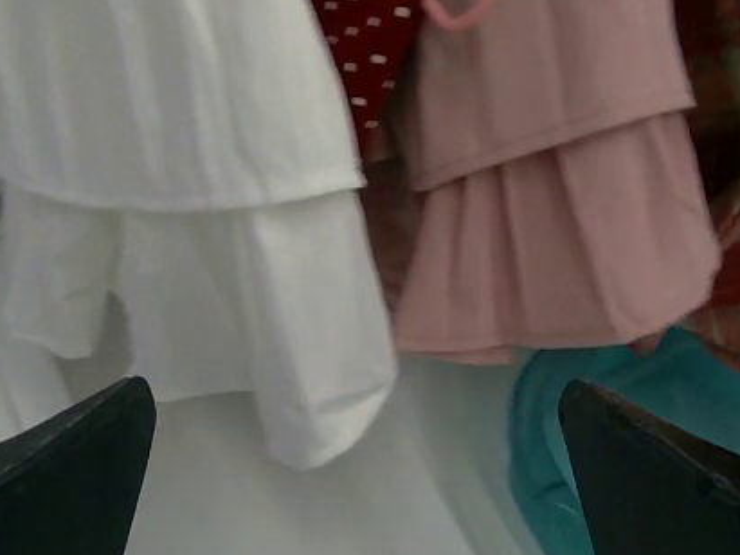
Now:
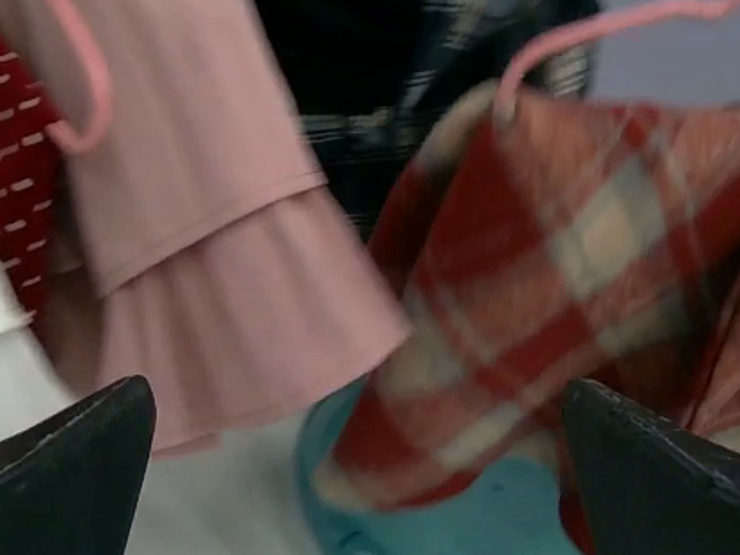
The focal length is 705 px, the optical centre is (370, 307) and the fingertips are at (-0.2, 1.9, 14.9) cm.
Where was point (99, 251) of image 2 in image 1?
[431, 143]
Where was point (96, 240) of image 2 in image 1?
[429, 131]
